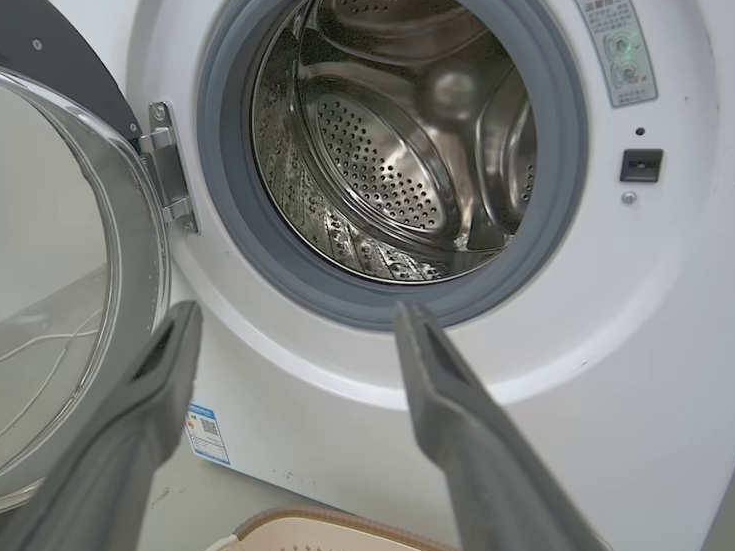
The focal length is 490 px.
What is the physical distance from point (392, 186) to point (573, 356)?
1.570 feet

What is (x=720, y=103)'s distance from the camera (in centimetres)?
31.3

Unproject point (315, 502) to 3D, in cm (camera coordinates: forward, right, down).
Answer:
(68.4, -7.4, 31.9)

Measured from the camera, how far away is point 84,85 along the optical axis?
403mm

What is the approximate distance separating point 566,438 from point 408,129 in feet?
1.686

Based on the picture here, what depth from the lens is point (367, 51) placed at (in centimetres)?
76.8

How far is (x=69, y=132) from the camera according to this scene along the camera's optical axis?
0.401 metres

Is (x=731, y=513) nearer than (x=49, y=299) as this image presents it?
No

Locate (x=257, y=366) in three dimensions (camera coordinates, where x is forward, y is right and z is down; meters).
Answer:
(0.574, -0.131, 0.108)

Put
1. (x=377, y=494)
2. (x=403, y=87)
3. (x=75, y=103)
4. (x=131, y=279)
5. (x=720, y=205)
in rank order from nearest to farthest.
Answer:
1. (x=720, y=205)
2. (x=75, y=103)
3. (x=131, y=279)
4. (x=377, y=494)
5. (x=403, y=87)

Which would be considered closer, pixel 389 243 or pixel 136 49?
pixel 136 49

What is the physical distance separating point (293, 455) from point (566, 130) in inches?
19.00

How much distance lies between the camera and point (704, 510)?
44.6 centimetres

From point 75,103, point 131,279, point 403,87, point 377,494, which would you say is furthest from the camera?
point 403,87

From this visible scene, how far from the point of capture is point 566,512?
68 millimetres

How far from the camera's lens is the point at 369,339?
51.4 centimetres

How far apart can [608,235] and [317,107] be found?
578mm

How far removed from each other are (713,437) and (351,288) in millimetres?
322

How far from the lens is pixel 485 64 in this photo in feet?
2.343

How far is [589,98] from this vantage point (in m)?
0.353

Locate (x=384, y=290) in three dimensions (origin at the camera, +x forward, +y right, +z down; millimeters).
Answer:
(509, 15, 15)

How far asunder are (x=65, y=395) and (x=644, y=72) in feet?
1.721

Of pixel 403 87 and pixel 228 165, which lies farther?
pixel 403 87
